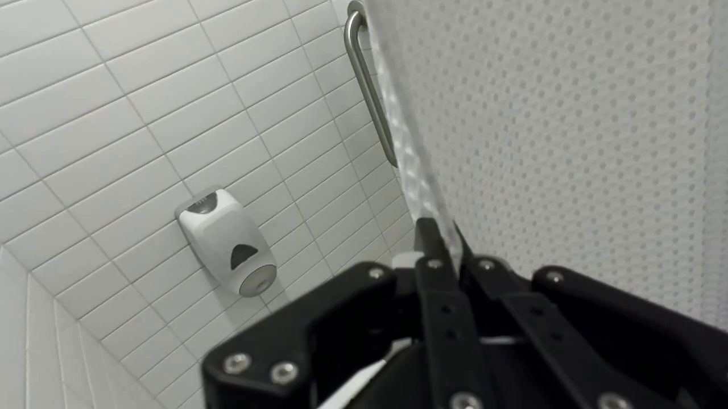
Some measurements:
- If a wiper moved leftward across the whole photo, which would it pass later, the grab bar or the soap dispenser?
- The soap dispenser
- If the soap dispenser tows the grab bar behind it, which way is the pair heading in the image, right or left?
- Left
